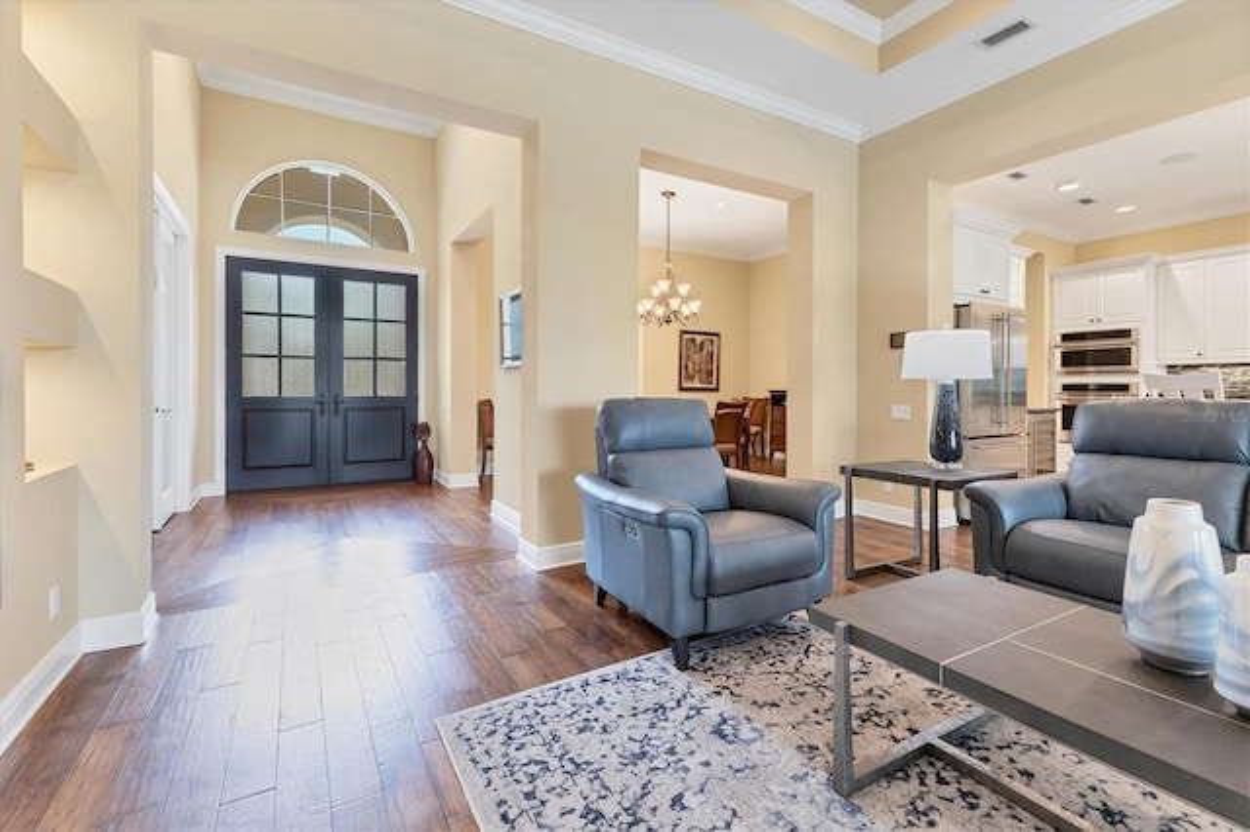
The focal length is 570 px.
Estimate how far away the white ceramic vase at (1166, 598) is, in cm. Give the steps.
Endpoints: (1181, 499), (1163, 668)
Physical span: about 35.6 cm
Span in pixels = sqrt((1181 - 1163)^2 + (668 - 499)^2) = 170 px
Distance = focal length * physical span / span in pixels = 570 * 35.6 / 170 = 119.4 cm
